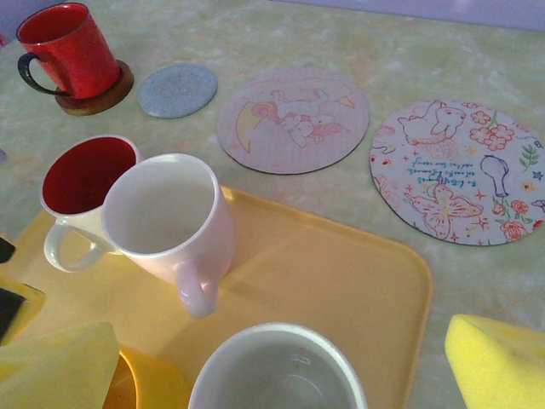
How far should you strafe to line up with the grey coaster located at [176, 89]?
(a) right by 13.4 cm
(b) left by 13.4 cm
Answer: (b) left by 13.4 cm
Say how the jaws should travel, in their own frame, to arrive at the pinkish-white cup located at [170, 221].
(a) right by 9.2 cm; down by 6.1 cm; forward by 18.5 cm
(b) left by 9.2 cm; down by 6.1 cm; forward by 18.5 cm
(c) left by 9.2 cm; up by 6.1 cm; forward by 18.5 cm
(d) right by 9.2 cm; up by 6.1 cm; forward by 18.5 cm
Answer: (b) left by 9.2 cm; down by 6.1 cm; forward by 18.5 cm
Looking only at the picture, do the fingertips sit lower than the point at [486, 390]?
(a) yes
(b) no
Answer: (b) no
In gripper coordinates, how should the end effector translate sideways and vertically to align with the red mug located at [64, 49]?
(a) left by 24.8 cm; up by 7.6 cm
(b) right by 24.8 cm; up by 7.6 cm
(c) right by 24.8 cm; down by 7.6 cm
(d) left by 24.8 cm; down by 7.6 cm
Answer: (a) left by 24.8 cm; up by 7.6 cm
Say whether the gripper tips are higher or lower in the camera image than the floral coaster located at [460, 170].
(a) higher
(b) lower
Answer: (b) lower
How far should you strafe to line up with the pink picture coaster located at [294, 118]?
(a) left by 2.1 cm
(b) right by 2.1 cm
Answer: (b) right by 2.1 cm
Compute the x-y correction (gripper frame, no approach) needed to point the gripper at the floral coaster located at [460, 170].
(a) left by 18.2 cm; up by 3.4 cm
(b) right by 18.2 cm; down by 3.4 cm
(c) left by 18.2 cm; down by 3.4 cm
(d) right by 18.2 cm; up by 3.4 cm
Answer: (b) right by 18.2 cm; down by 3.4 cm
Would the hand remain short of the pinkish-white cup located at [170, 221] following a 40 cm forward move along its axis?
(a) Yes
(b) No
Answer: (b) No
